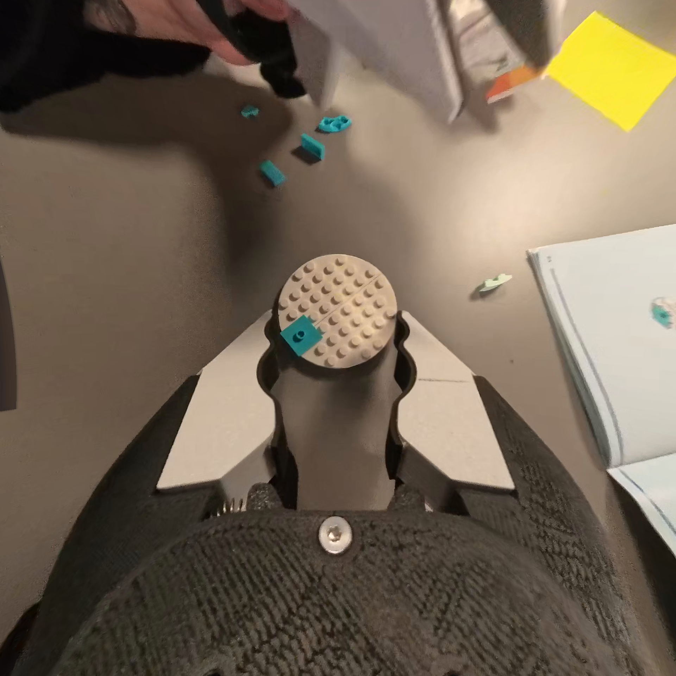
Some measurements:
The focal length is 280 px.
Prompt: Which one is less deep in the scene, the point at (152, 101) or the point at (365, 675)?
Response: The point at (365, 675).

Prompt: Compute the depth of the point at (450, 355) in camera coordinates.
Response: 4.0 in.

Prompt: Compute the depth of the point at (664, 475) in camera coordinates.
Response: 5.6 in.

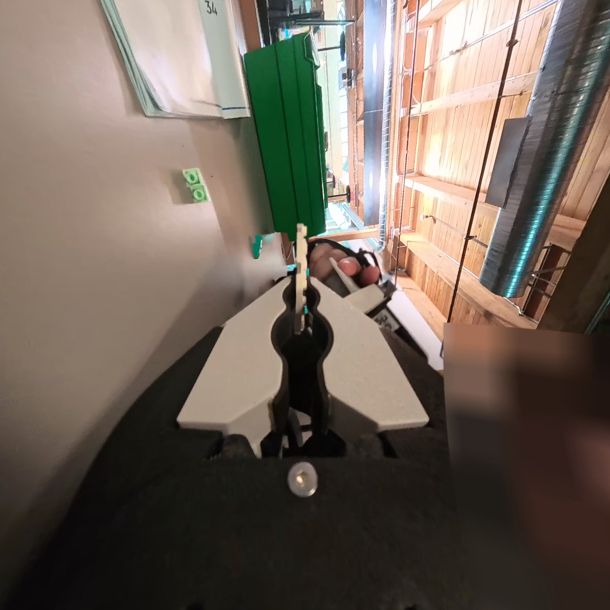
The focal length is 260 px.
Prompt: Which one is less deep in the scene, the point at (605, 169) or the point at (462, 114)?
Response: The point at (605, 169).

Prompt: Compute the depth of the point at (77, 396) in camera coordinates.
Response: 2.3 in.

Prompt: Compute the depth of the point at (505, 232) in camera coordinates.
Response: 93.9 in.

